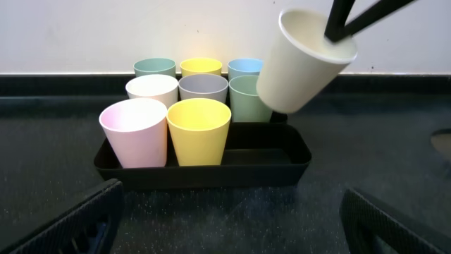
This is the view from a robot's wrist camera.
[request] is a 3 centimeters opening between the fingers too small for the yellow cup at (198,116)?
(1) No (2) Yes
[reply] 2
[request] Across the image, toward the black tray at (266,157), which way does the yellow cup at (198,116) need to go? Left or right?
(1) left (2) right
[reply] 2
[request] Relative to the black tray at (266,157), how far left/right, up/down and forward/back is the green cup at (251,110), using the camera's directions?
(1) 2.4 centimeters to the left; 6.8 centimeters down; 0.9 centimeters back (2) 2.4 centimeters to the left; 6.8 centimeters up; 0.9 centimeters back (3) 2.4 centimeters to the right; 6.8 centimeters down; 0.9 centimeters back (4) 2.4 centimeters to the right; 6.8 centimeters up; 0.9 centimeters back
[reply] 2
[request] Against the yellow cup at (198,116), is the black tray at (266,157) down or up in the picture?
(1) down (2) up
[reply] 1
